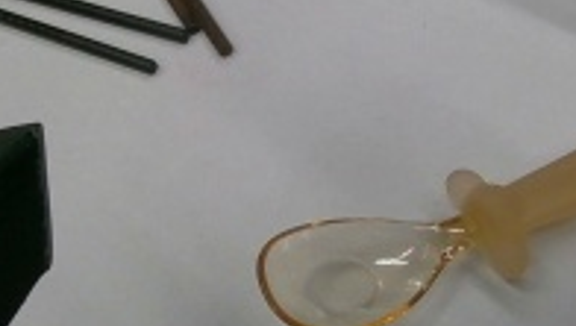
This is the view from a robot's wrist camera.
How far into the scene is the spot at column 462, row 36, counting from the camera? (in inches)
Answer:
Estimated at 7.4 in.
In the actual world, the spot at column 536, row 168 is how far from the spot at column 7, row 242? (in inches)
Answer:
Looks like 5.0 in.
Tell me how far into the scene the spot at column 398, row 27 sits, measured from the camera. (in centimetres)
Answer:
Looks like 19.4 cm.
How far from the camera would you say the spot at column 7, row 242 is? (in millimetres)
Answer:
78 mm.
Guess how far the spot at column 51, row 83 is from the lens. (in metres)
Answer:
Around 0.197 m.
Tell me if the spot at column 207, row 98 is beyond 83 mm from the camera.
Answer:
yes
